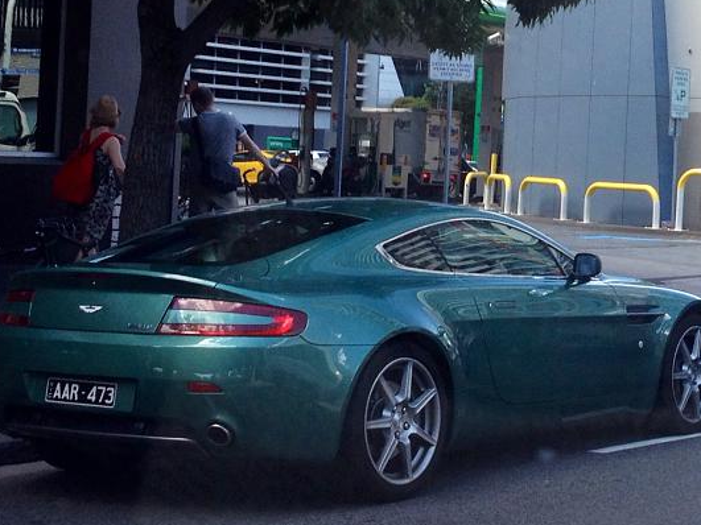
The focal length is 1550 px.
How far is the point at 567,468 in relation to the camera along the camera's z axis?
26.3 feet

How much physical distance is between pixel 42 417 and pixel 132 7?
9.50 meters

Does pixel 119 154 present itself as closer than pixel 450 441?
No

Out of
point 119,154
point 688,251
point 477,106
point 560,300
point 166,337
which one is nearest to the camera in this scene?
point 166,337

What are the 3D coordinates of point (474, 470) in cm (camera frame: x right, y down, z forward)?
(64, 107, 798)

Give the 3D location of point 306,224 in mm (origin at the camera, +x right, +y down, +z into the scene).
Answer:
(-213, -184, 7606)

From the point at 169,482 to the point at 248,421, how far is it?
117cm

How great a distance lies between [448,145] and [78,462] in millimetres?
9024

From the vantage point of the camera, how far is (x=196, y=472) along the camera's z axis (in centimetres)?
780

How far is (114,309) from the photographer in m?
6.79

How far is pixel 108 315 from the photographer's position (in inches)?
267

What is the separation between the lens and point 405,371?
7123 millimetres

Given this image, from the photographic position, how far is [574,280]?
841 cm

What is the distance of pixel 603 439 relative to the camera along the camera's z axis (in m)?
8.92

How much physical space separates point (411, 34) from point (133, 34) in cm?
491

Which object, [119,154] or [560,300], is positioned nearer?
[560,300]

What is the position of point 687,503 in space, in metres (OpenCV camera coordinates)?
(1.56, 1.12, 7.22)

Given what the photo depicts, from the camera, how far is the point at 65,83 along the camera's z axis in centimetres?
1578

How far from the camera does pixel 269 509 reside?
694 centimetres

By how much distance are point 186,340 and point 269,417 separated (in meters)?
0.48

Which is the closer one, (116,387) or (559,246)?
(116,387)

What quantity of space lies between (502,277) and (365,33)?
9.97ft

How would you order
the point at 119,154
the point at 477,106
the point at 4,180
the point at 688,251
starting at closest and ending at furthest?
the point at 119,154, the point at 4,180, the point at 688,251, the point at 477,106
